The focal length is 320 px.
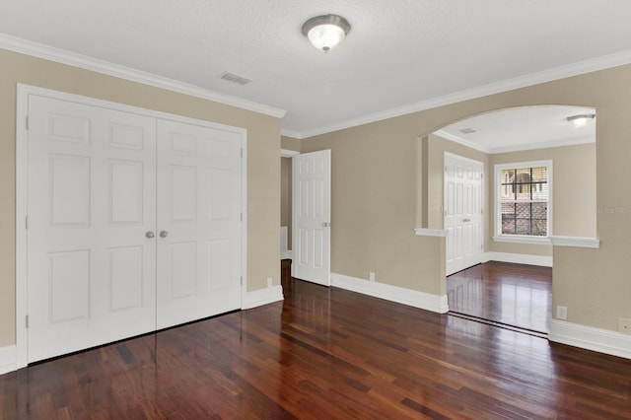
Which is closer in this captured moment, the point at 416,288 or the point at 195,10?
the point at 195,10

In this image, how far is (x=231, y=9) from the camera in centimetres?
212

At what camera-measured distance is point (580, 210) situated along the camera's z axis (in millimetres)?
6148

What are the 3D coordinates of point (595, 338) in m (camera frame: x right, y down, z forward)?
(2.44, 1.12, 2.83)

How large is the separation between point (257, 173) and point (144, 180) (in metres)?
1.33

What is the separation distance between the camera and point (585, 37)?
8.05ft

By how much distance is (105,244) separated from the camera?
2906 mm

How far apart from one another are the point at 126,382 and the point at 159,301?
1004mm

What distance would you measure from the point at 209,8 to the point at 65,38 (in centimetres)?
128

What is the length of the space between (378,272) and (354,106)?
2.26 metres

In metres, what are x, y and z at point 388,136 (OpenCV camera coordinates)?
(0.99, -0.99, 4.38)

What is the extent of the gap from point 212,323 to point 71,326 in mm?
1217

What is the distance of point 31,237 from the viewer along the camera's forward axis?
2.56 metres

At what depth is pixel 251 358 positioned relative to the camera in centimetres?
267

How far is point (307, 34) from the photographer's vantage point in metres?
2.36

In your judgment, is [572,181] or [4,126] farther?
[572,181]

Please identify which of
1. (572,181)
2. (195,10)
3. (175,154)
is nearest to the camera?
(195,10)

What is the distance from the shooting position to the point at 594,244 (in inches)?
113

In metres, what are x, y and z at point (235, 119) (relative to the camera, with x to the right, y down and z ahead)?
(-0.96, -1.07, 3.86)

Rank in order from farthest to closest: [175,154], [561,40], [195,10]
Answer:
1. [175,154]
2. [561,40]
3. [195,10]

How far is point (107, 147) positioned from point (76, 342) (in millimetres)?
1710

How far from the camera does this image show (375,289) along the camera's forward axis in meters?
4.52
